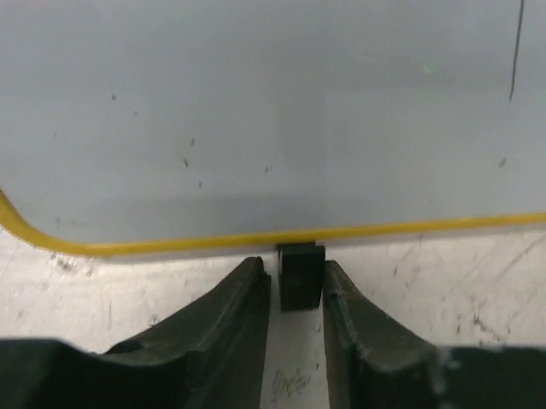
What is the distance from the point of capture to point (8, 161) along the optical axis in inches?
3.87

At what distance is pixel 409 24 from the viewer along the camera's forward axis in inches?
3.02

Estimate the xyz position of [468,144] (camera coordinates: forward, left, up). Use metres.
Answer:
(0.104, -0.050, 0.015)

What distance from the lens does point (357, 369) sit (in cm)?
5.9

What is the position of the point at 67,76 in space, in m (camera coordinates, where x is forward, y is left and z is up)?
(0.081, 0.037, 0.023)

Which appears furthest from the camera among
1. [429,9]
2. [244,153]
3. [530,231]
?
[530,231]

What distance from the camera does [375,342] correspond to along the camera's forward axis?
7.8cm

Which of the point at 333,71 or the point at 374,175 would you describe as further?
the point at 374,175

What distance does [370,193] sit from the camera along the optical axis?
11.9cm

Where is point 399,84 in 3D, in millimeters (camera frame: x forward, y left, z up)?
(87, -26, 25)

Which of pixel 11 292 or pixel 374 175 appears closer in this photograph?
pixel 374 175

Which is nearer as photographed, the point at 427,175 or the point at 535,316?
the point at 427,175

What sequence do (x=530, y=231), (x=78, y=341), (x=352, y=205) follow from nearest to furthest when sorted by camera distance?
(x=352, y=205) → (x=78, y=341) → (x=530, y=231)

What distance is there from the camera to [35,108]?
8.7 centimetres

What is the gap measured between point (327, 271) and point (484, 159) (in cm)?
5.6

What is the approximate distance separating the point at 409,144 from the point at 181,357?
0.072 m

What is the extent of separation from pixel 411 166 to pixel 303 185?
29 millimetres

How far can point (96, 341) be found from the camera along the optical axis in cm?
14.4

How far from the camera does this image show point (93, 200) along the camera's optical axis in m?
0.112

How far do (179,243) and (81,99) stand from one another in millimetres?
59

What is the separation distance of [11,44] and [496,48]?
89 mm

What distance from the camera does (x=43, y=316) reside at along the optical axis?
145 millimetres

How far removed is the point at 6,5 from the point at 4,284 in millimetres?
106
